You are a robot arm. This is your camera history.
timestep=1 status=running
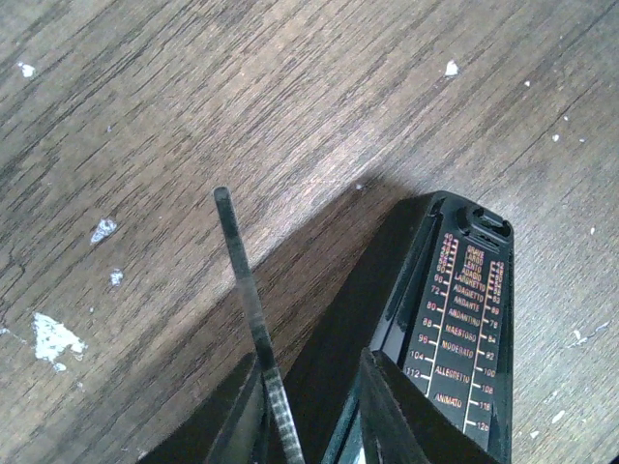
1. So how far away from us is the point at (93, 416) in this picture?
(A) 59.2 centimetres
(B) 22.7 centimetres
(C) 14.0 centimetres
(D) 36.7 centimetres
C
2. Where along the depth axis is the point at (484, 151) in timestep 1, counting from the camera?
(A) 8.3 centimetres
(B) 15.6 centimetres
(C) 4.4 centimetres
B
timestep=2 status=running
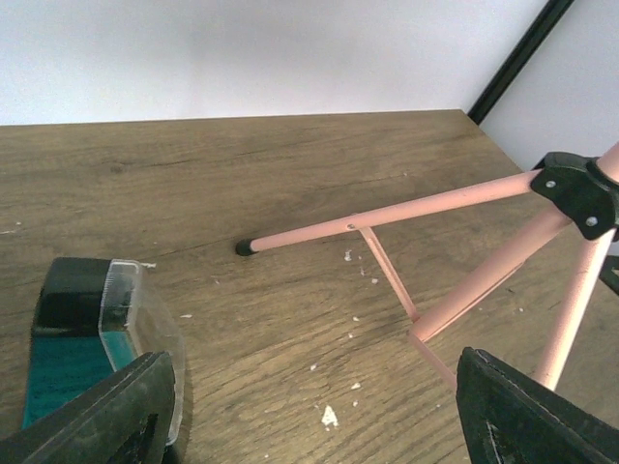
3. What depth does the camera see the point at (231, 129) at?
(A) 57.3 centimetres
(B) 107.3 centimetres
A
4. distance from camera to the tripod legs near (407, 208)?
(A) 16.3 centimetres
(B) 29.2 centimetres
B
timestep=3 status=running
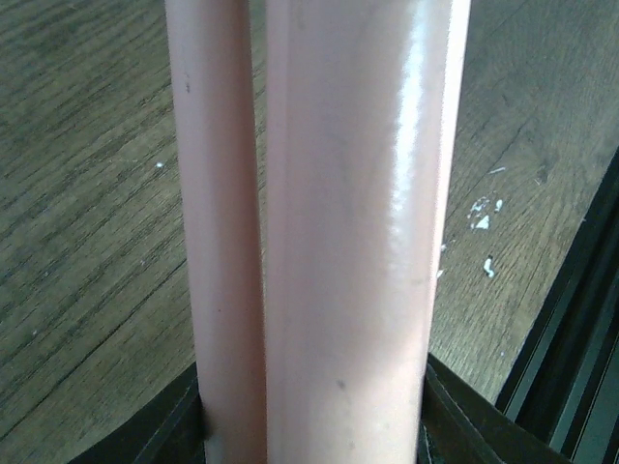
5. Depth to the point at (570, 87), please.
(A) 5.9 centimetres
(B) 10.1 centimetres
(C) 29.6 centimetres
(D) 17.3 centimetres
C
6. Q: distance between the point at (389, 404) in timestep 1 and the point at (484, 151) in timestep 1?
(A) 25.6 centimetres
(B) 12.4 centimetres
B
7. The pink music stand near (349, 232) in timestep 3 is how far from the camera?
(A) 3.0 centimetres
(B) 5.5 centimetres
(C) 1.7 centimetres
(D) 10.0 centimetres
B
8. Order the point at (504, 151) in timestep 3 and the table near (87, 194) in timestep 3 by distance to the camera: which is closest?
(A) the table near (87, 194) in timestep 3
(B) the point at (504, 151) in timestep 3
A
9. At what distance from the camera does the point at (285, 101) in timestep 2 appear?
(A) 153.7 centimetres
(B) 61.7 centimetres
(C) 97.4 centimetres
B
